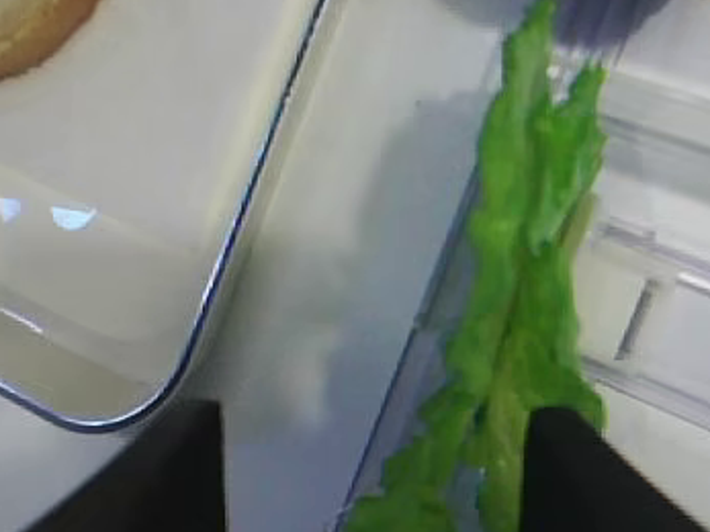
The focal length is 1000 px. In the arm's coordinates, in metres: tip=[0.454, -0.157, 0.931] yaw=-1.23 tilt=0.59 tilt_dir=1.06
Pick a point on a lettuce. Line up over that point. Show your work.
Lettuce: at (514, 326)
Where the gripper would land: (587, 386)
Error right in the picture: about 0.009 m, after correcting for the viewing angle (in raw pixels, the point is left of the landing spot)
Error up in the picture: about 0.015 m
Picture right, in the arm's axes = (cos(yaw), sin(yaw)) = (cos(-1.23), sin(-1.23)) = (0.334, -0.942)
Picture up, in the arm's axes = (-sin(yaw), cos(yaw)) = (0.942, 0.334)
Move = error right * picture right + error up * picture up = 0.009 * (0.334, -0.942) + 0.015 * (0.942, 0.334) = (0.017, -0.003) m
Target = tip + move = (0.454, -0.157) + (0.017, -0.003) = (0.471, -0.160) m
Length of the move = sqrt(0.017^2 + (-0.003)^2) = 0.017 m
Lined up before moving (within 0.02 m)? 0.017 < 0.02, so yes
